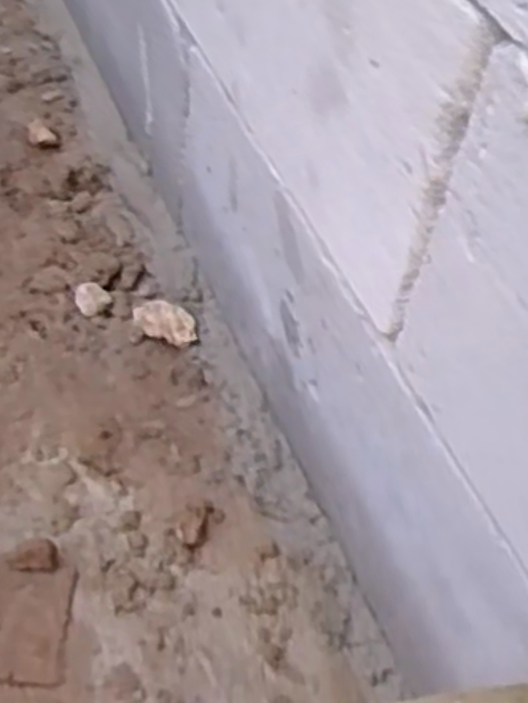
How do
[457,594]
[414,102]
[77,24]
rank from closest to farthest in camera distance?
[414,102], [457,594], [77,24]

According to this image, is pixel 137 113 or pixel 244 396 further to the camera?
pixel 137 113

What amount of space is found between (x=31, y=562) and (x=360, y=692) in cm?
22.5

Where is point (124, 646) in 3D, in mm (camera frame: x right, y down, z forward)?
(-90, 188, 637)

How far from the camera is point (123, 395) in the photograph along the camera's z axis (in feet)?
2.436

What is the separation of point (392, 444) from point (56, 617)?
260 mm

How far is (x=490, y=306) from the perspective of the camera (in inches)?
15.96

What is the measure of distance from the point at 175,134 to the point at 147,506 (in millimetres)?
288

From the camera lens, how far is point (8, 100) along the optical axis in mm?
950

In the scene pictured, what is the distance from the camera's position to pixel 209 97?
0.660m

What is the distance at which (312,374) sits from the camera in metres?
0.622

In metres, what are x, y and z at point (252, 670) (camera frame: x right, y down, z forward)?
(-0.009, 0.200, 0.637)

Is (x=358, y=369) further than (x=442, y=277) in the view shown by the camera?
Yes

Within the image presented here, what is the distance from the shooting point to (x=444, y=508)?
0.504 metres

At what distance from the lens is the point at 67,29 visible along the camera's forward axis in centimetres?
100.2

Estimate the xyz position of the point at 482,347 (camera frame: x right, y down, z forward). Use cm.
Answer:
(9.2, -0.2, 42.0)

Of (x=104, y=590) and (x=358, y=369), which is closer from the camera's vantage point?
(x=358, y=369)

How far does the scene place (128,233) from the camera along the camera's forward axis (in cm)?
85.9

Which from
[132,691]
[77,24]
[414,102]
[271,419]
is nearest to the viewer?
[414,102]

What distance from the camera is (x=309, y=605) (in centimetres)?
66.2

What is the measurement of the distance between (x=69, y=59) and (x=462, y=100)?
705 mm

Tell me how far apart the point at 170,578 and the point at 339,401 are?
0.596 feet

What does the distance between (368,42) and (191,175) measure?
1.054ft
